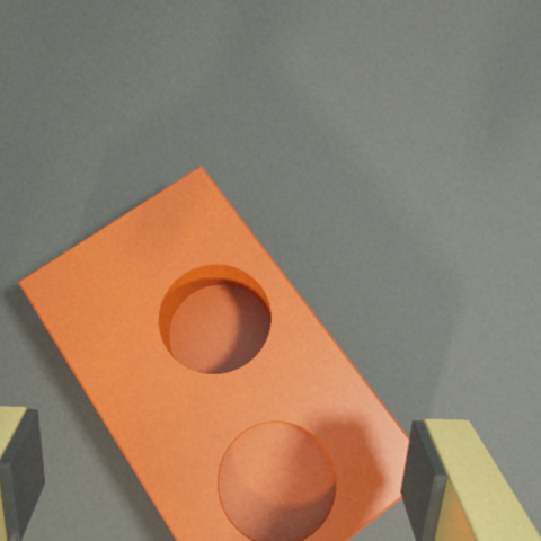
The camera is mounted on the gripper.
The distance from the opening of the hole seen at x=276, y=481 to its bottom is 0.004 m.
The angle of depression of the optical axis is 72°.
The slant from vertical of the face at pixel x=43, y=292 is 90°.
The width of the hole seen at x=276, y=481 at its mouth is 0.026 m.
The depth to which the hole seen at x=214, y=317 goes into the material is 0.017 m.
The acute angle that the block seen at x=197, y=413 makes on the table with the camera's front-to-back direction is 36°.
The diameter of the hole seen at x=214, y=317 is 0.027 m.
